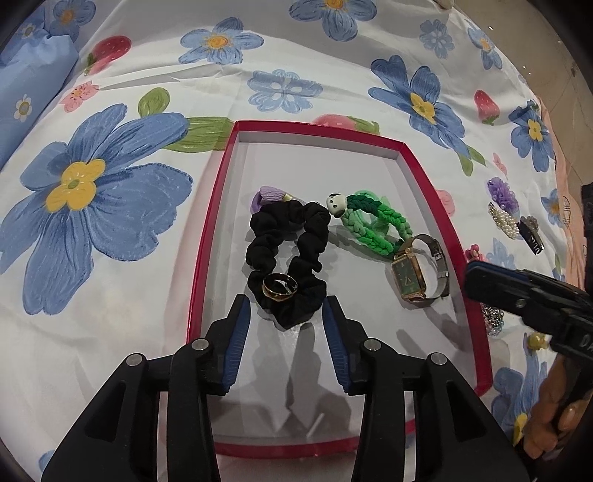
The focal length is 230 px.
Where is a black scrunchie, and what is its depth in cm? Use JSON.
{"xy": [278, 218], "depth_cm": 15.9}
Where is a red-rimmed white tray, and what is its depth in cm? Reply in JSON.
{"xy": [287, 405], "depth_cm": 11.2}
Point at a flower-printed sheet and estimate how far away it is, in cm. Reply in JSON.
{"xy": [103, 201], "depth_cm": 15.9}
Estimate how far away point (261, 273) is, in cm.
14.4
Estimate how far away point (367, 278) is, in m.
0.168
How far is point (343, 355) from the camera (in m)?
0.074
